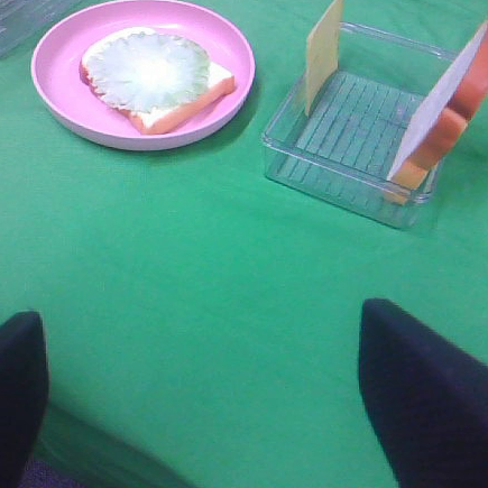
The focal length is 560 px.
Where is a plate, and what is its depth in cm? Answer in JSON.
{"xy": [66, 95], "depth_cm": 51.8}
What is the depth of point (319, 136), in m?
0.504
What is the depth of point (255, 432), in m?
0.336
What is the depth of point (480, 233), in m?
0.439
